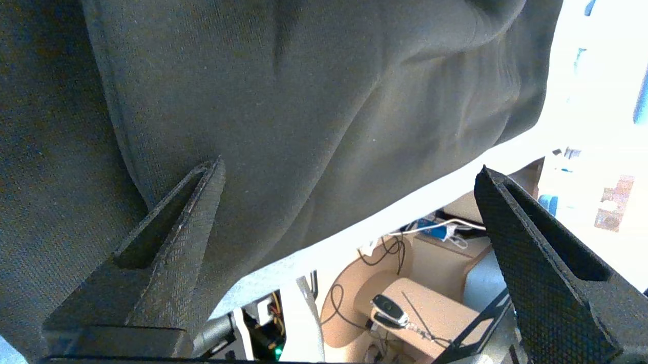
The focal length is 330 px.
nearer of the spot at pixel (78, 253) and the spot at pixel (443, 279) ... The spot at pixel (78, 253).
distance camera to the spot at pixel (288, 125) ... 0.143 m.
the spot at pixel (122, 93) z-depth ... 0.107 m.
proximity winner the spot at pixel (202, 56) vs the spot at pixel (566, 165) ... The spot at pixel (202, 56).
